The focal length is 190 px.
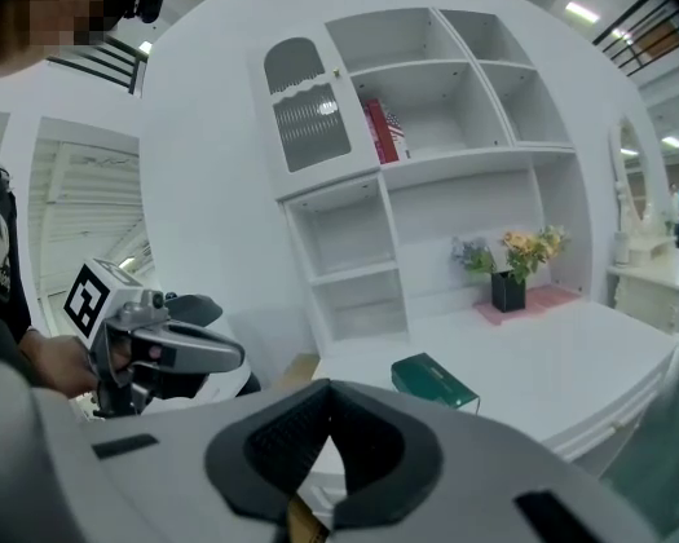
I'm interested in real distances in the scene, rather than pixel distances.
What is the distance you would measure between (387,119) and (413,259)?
1.620 ft

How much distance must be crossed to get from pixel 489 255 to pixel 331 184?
0.569 metres

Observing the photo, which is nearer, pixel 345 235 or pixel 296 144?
pixel 296 144

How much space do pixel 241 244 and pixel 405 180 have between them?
29.57 inches

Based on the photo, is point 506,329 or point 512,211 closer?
point 506,329

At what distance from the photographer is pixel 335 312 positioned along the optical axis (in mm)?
802

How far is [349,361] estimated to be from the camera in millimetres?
546

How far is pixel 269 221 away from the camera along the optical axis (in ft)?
2.705

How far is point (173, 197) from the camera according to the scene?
3.000ft

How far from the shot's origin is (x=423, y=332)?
605 millimetres

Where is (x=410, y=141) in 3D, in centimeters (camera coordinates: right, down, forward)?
(27.3, -50.6, 66.8)

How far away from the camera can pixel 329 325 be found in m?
0.668

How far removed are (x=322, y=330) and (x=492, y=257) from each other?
63.0cm

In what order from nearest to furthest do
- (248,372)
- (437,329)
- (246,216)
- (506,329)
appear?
(506,329)
(437,329)
(248,372)
(246,216)

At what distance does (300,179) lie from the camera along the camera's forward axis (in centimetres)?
51.0

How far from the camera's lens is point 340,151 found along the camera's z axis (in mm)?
484

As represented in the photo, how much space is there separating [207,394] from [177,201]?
3.422 ft

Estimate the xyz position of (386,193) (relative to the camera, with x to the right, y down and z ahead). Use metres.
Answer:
(0.121, -0.206, 0.493)

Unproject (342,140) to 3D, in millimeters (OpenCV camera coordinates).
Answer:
(8, -353, 479)

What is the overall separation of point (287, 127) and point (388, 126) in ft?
0.982

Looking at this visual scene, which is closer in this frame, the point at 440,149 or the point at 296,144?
the point at 296,144

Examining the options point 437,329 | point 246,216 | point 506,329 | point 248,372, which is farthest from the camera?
point 246,216

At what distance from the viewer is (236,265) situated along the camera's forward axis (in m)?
0.894
